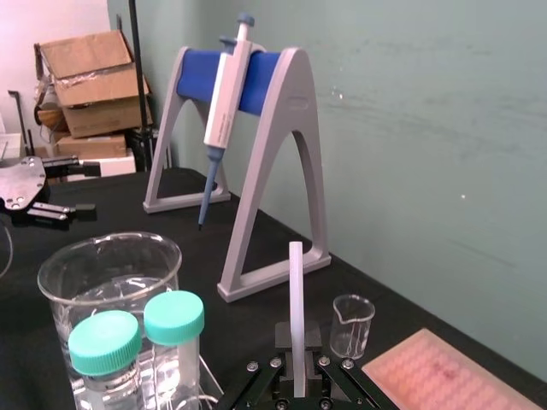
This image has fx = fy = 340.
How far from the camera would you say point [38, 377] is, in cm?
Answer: 28.9 centimeters
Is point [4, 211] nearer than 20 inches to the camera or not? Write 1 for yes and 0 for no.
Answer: 1
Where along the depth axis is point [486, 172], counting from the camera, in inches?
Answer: 21.8 inches
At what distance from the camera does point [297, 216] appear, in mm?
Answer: 989 millimeters
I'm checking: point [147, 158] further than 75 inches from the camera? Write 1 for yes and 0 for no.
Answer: 0
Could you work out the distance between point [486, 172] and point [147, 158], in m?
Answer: 1.030 meters
